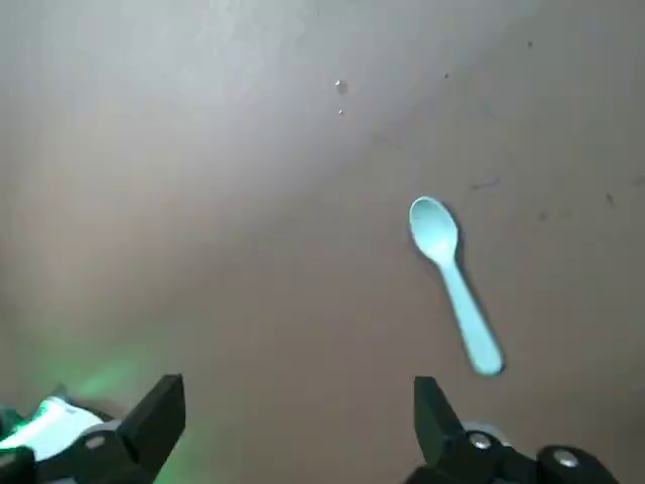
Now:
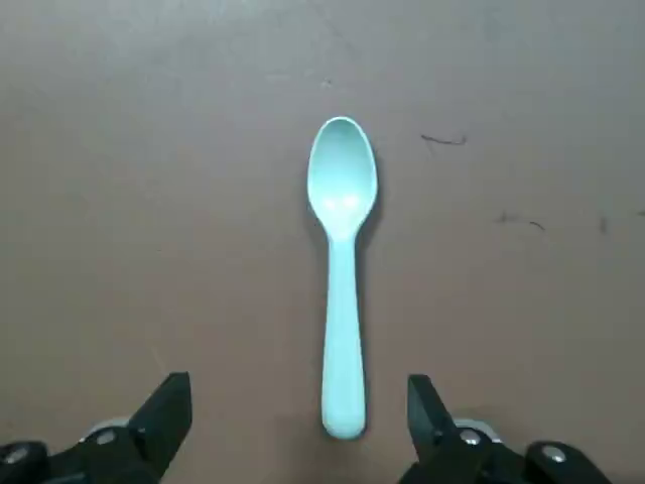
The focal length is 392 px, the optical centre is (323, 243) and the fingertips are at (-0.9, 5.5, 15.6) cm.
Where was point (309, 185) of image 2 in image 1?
[417, 240]
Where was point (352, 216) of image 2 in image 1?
[448, 249]
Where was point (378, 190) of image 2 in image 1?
[457, 226]
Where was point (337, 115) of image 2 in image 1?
[417, 197]
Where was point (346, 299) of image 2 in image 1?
[462, 297]
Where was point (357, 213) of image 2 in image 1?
[450, 246]
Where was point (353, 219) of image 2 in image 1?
[449, 251]
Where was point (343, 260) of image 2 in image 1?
[453, 276]
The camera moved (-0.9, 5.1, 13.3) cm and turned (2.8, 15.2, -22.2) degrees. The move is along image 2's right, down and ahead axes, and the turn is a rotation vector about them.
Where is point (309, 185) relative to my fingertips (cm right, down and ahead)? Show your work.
Match in image 1: (417, 240)
Lens distortion: small
Without the rotation = (417, 240) rotated by (-2.8, -15.2, 22.2) degrees = (305, 274)
Shift in y = 274 − 185 = 89 px
Pixels from centre = 274 − 243 = 31 px
Depth = (focal length × move down − pixels from centre × move ahead) / shift = (392 × 5.1 − 31 × 13.3) / 89 = (1999.2 − 412.3) / 89 = 1586.9 / 89 = 17.8 cm
Right of the camera = (x − centre x) × depth / focal length = (309 − 323) × 17.8 / 392 = -0.6 cm
Down from the camera = (y − centre y) × depth / focal length = (185 − 243) × 17.8 / 392 = -2.6 cm
From the fingertips = (right, down, depth) − fingertips = (-0.6, -2.6, 17.8) − (-0.9, 5.5, 15.6) = (0.3, -8.1, 2.2) cm
Would the fingertips close on that exact spot? no
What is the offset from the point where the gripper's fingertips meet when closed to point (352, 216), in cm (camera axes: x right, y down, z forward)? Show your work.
Match in image 1: (448, 249)
Lens distortion: small
Without the rotation = (448, 249) rotated by (-2.8, -15.2, 22.2) degrees = (328, 293)
Shift in y = 293 − 216 = 77 px
Pixels from centre = 293 − 243 = 50 px
Depth = (focal length × move down − pixels from centre × move ahead) / shift = (392 × 5.1 − 50 × 13.3) / 77 = (1999.2 − 665) / 77 = 1334.2 / 77 = 17.3 cm
Right of the camera = (x − centre x) × depth / focal length = (352 − 323) × 17.3 / 392 = 1.3 cm
Down from the camera = (y − centre y) × depth / focal length = (216 − 243) × 17.3 / 392 = -1.2 cm
From the fingertips = (right, down, depth) − fingertips = (1.3, -1.2, 17.3) − (-0.9, 5.5, 15.6) = (2.2, -6.7, 1.7) cm
Would the fingertips close on that exact spot? no
